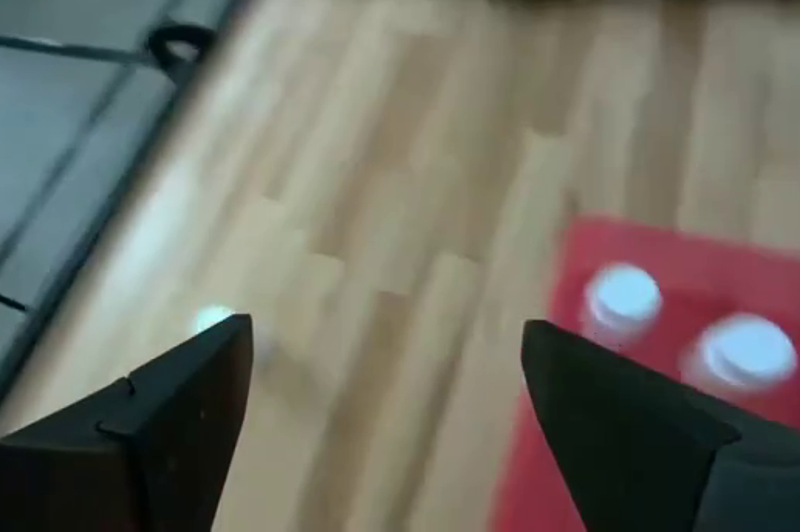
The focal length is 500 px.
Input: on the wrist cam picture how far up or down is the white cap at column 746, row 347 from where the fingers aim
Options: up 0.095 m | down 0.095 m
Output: down 0.095 m
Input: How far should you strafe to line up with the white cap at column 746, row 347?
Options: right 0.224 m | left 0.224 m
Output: right 0.224 m
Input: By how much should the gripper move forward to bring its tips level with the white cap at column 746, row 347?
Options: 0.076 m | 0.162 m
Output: 0.162 m
